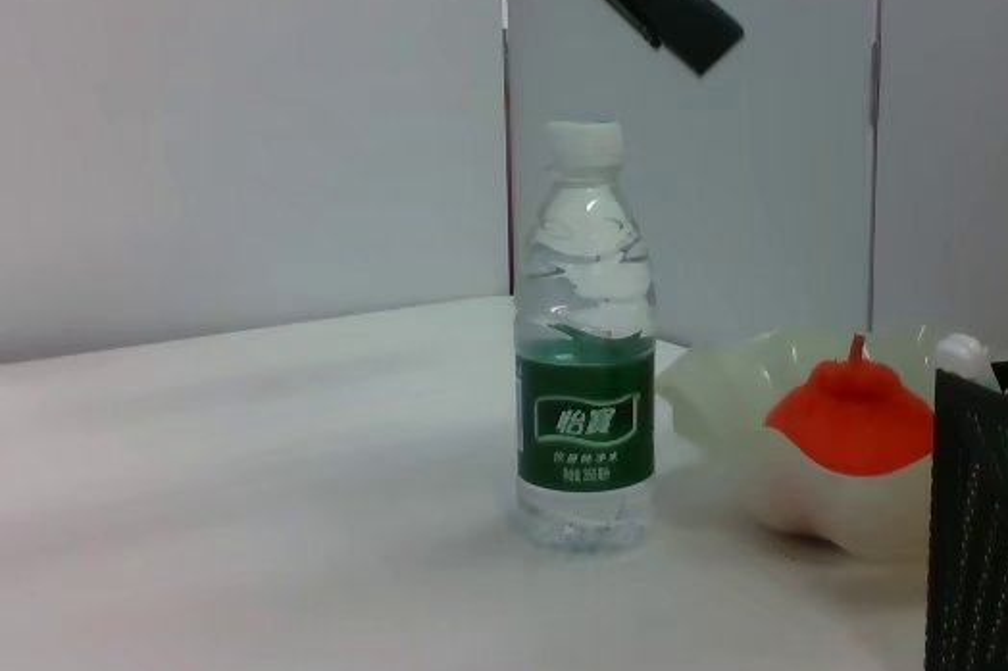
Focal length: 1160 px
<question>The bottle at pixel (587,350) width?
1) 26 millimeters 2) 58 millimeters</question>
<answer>2</answer>
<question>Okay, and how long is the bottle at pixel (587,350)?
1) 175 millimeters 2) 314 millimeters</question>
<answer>1</answer>
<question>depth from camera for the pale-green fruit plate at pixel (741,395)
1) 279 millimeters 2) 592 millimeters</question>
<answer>2</answer>
